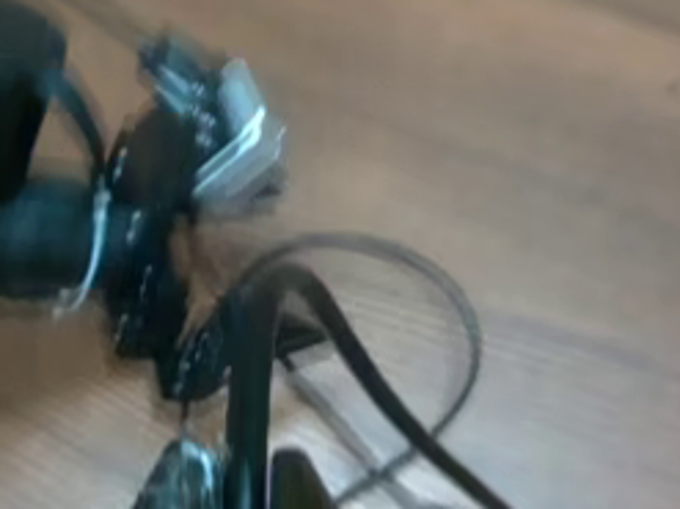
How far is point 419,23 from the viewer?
26.04 inches

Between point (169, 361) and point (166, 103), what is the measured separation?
0.113 metres

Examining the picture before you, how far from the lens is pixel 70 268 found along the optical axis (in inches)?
14.14

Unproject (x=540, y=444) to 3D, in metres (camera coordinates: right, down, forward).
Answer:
(0.114, 0.108, 0.540)

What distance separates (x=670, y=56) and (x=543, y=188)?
155mm

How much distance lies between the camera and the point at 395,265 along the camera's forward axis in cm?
58.0

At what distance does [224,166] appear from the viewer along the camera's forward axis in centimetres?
36.6

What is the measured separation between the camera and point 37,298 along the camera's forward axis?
1.198 feet

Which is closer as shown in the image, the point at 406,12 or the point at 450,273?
the point at 450,273

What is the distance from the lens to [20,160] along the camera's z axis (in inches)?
12.74

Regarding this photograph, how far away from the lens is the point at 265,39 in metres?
0.646

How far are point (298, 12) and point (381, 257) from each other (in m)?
0.207

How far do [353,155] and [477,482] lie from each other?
22.3 cm

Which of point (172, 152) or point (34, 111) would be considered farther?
point (172, 152)

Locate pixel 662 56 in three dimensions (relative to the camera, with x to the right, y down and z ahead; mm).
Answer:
(234, -146, 663)

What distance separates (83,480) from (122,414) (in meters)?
0.042

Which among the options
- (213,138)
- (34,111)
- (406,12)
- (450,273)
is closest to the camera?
(34,111)

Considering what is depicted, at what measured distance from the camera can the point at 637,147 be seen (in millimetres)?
630

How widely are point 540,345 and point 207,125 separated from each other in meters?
0.297

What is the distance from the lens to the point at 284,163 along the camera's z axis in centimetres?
60.4

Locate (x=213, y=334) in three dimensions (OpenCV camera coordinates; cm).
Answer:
(-5.5, 3.4, 38.7)

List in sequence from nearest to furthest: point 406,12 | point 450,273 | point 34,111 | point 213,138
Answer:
1. point 34,111
2. point 213,138
3. point 450,273
4. point 406,12

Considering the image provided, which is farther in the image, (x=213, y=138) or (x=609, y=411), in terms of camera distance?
(x=609, y=411)
